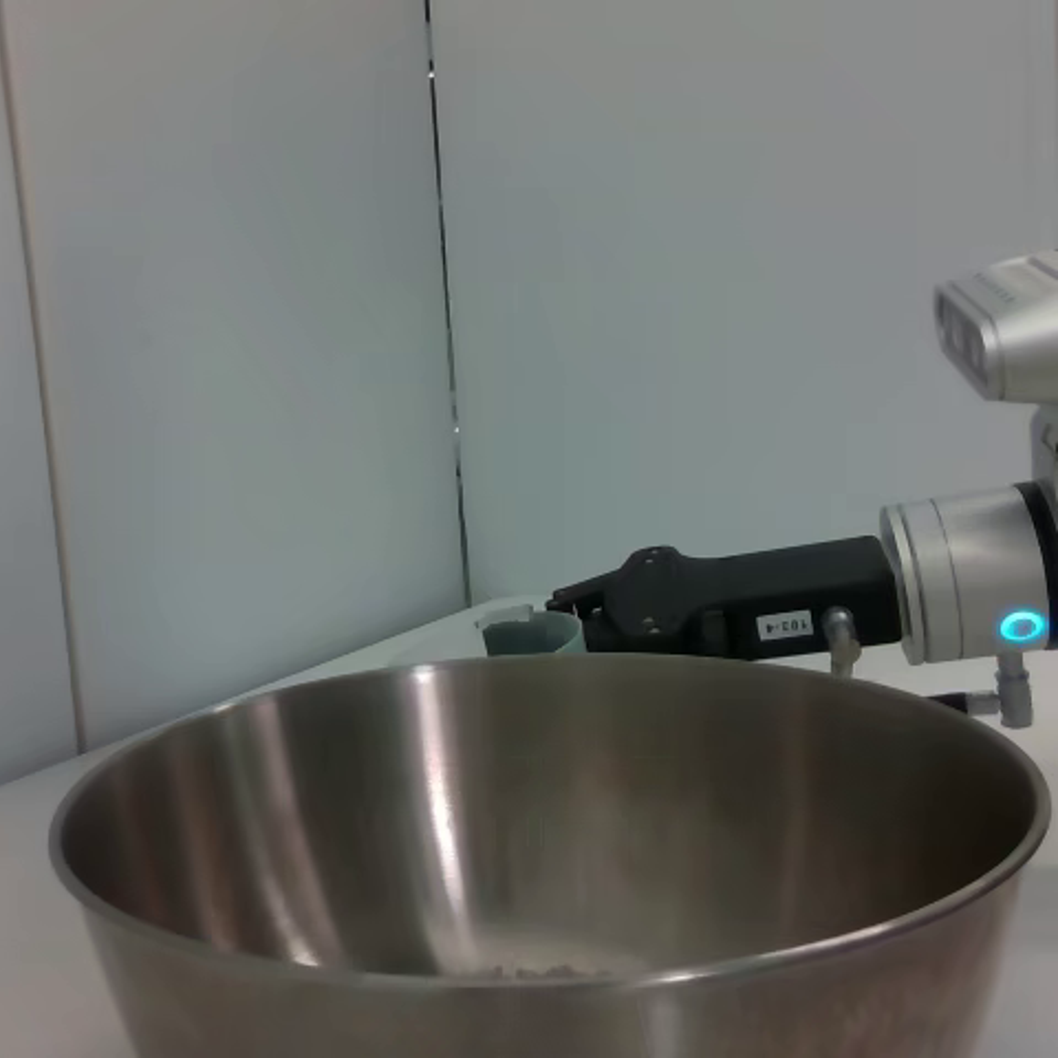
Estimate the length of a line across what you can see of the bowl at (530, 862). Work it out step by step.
True span ~ 18.6 cm
Edges: (51, 856), (1032, 856)
Span in the image = 1032 - 51 = 981 px
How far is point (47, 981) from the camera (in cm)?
42.4
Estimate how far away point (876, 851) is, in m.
0.322
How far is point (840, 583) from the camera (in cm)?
48.9
